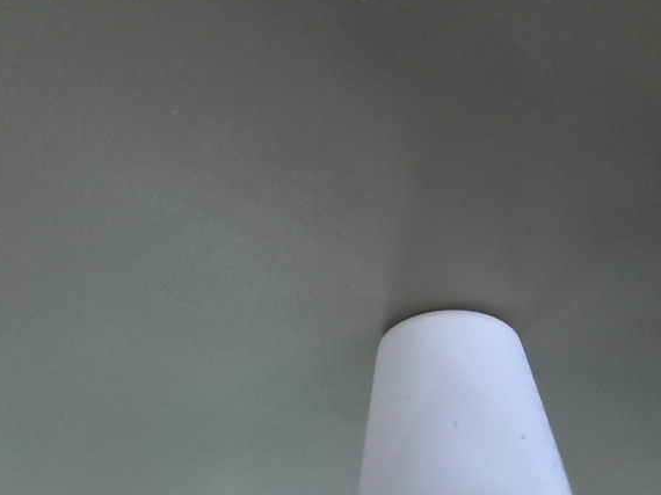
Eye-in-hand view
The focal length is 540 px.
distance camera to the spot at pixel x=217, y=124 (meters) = 0.137
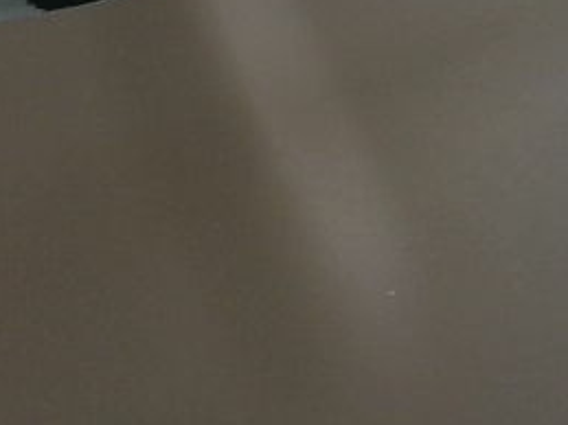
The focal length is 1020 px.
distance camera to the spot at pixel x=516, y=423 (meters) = 0.403
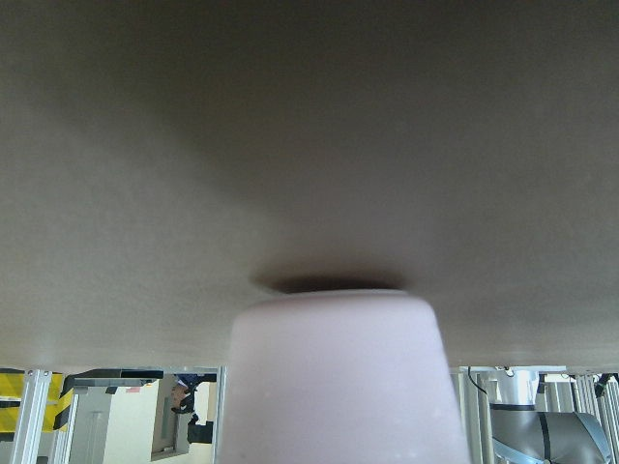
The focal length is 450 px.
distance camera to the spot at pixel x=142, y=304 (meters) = 0.149
